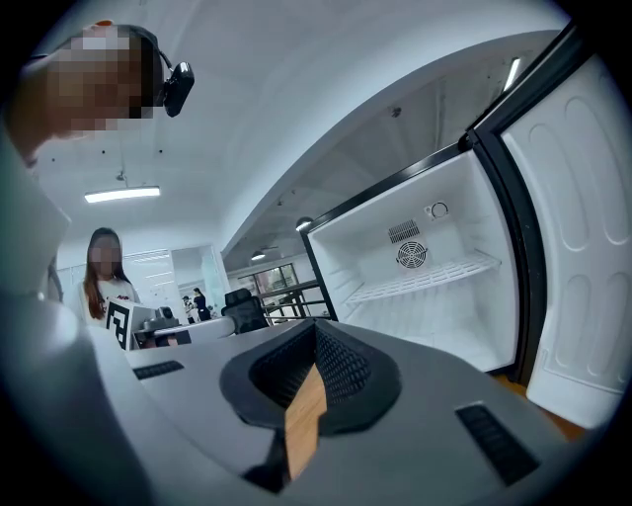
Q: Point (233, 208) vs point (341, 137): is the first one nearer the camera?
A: no
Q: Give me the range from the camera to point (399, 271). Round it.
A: 17 inches
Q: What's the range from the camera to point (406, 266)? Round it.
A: 16 inches
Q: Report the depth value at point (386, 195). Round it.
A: 10 inches
